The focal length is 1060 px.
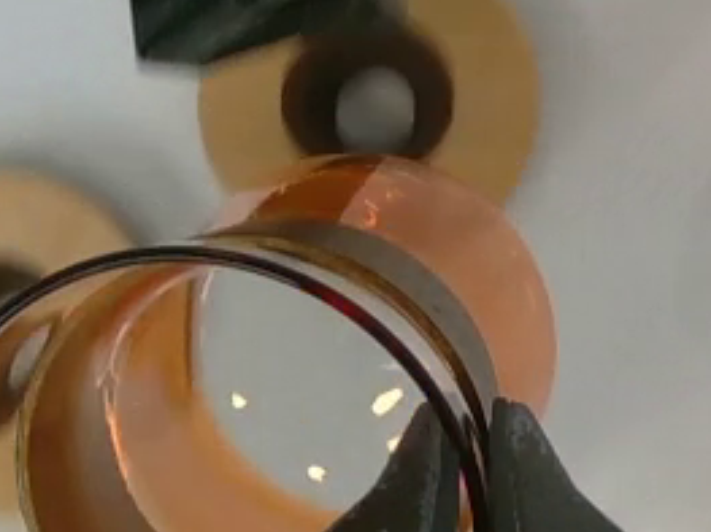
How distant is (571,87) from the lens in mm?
390

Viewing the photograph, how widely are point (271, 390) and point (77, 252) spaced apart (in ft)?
0.729

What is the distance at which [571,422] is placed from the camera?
37.9 centimetres

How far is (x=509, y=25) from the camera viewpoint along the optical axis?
1.217ft

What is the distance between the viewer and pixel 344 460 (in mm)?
181

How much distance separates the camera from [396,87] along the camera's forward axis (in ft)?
1.307

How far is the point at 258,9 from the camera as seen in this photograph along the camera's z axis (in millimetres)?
254

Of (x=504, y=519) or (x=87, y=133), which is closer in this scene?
(x=504, y=519)

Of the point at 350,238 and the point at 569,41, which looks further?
the point at 569,41

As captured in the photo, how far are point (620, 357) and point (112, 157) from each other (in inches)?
8.04

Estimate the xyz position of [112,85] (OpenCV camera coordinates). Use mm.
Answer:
(-90, -68, 416)

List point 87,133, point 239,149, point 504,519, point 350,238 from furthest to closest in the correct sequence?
1. point 87,133
2. point 239,149
3. point 350,238
4. point 504,519

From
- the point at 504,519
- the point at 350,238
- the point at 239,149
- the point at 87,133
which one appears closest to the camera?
the point at 504,519

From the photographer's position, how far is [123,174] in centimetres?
41.2

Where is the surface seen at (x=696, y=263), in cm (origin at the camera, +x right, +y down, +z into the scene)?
(12.5, -0.1, 37.8)

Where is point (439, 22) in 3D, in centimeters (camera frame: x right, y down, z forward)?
(3.0, -8.6, 37.5)

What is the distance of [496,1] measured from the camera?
1.222 ft

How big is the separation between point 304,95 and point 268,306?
22.1cm

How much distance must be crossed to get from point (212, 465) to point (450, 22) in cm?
23.5

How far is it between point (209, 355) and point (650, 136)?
251 millimetres

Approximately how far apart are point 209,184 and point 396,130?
73 millimetres

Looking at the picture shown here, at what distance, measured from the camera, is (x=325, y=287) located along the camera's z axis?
14.2 centimetres

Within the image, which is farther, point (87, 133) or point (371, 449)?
point (87, 133)
